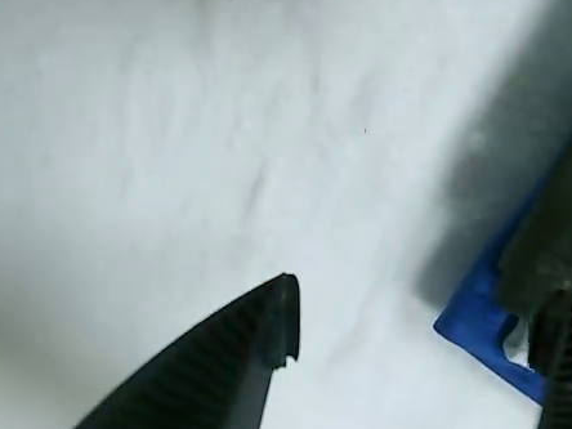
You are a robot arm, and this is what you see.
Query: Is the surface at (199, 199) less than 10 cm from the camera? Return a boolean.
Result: False
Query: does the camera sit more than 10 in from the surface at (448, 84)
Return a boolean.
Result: False
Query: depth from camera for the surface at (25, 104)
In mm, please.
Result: It's roughly 215 mm from the lens.
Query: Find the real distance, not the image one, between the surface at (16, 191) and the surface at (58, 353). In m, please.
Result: Roughly 0.066 m.
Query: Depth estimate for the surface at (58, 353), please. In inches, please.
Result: 9.4 in.
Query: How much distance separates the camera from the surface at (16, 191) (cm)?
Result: The surface at (16, 191) sits about 22.3 cm away.
